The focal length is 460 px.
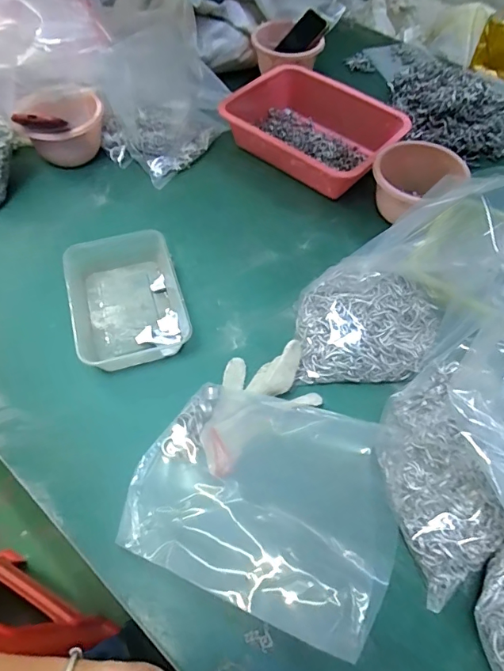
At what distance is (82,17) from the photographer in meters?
0.797

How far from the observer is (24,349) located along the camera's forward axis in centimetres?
64.2

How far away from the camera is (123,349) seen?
0.633m

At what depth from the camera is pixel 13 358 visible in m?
0.631

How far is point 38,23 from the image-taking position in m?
0.819

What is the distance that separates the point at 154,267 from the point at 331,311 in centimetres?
28.9

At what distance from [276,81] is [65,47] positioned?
38.5cm

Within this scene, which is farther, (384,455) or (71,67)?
(71,67)

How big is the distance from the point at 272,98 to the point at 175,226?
350mm

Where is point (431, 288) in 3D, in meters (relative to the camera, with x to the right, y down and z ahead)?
(0.240, -0.063, 0.608)

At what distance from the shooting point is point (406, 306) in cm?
60.4

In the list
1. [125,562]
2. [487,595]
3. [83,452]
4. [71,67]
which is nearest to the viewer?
[487,595]

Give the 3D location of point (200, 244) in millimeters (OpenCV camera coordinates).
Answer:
(-88, -153, 769)

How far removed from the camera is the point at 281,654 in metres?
0.446

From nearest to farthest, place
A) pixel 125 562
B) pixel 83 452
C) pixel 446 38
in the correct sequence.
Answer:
pixel 125 562 → pixel 83 452 → pixel 446 38

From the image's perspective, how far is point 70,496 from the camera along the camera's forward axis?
1.720ft

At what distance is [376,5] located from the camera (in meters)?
1.713

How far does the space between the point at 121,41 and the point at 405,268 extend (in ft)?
2.111

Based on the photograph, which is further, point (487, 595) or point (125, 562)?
point (125, 562)

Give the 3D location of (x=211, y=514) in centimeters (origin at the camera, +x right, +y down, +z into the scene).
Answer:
(-4.2, 18.4, 46.7)

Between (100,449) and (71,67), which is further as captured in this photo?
(71,67)

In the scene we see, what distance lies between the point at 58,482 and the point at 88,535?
0.254 ft

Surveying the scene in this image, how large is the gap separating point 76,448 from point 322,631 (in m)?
0.349
